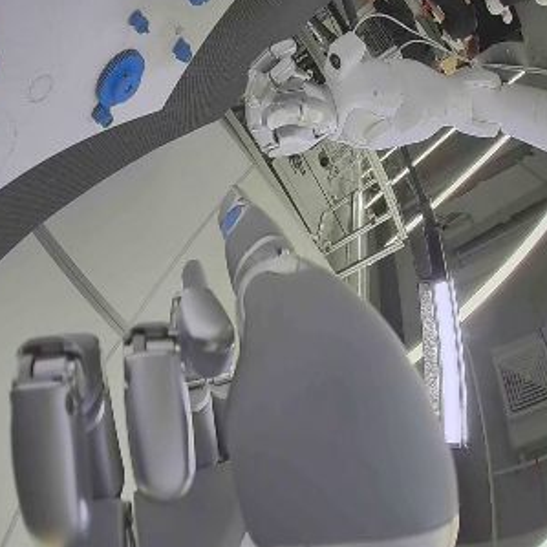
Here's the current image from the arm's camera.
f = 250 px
Question: Which one is less deep in the scene, the point at column 447, row 282 or the point at column 152, row 72?
Answer: The point at column 152, row 72.

Question: Work out which of the point at column 238, row 169 and the point at column 64, row 189 is closer to the camera.
Answer: The point at column 64, row 189.

Question: Of the point at column 97, row 171 and the point at column 229, row 182, which has the smaller depth?
Answer: The point at column 97, row 171.

Question: What depth would a depth sensor at the camera report for the point at column 454, row 363 (mm)?
Answer: About 506 millimetres.

